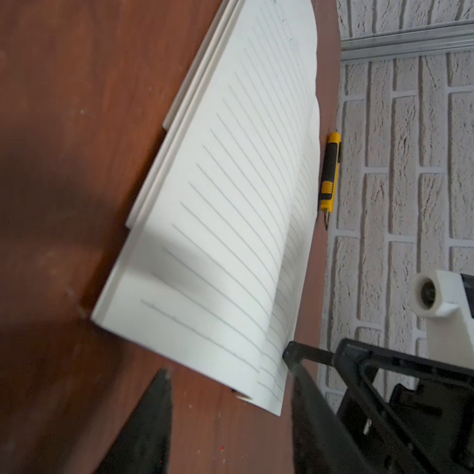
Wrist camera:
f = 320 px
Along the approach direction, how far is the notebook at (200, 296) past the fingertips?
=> around 1.4 inches
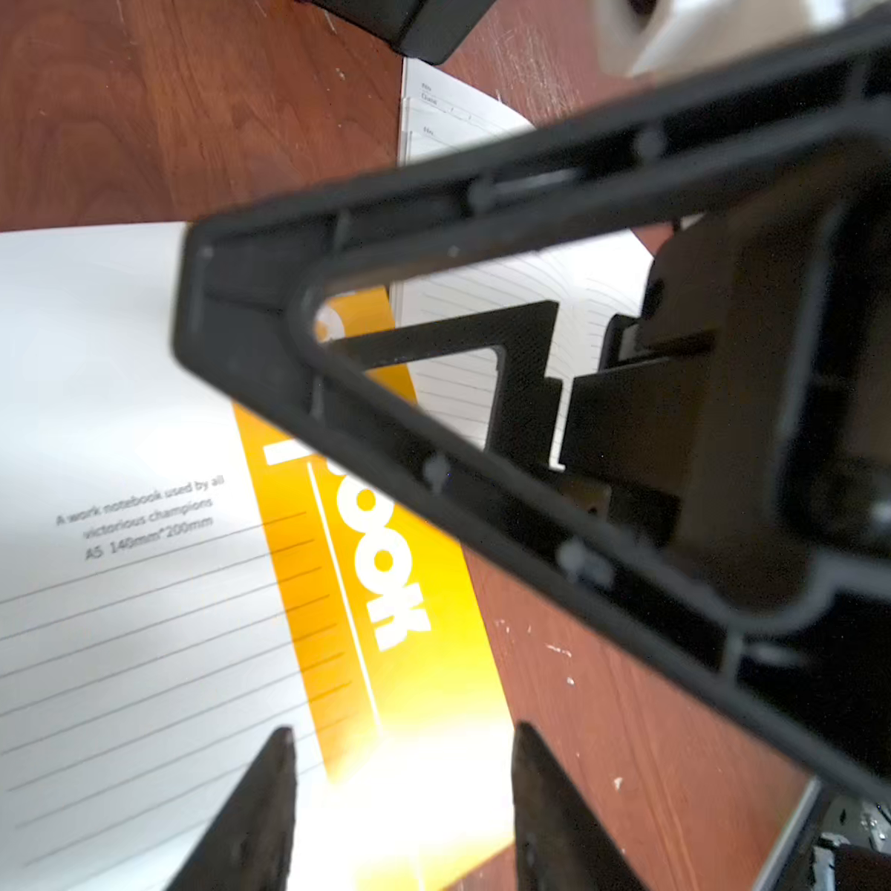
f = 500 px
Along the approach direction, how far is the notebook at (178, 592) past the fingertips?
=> around 2.4 inches
